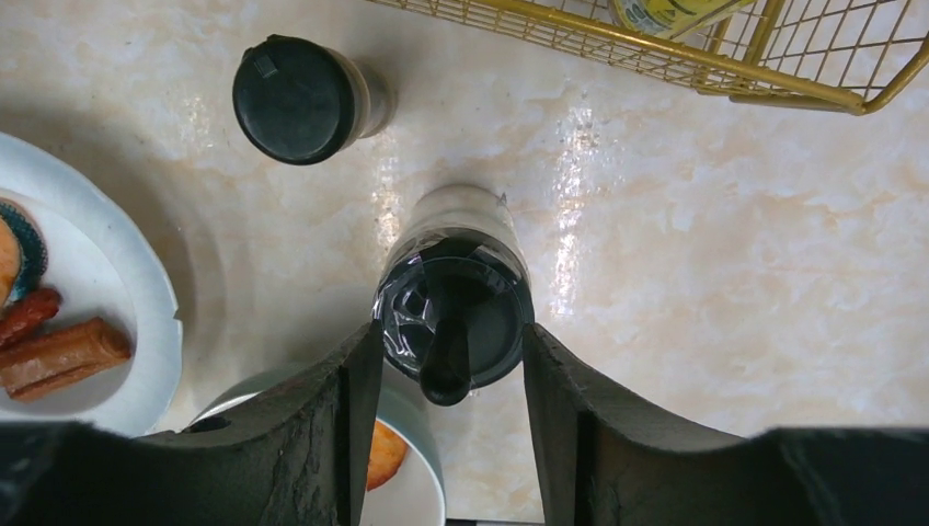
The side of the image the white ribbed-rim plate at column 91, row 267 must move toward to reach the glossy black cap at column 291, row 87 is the right.
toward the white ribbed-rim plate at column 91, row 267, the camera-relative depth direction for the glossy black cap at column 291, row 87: farther
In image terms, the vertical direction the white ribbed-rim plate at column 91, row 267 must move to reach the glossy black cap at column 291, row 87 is up.
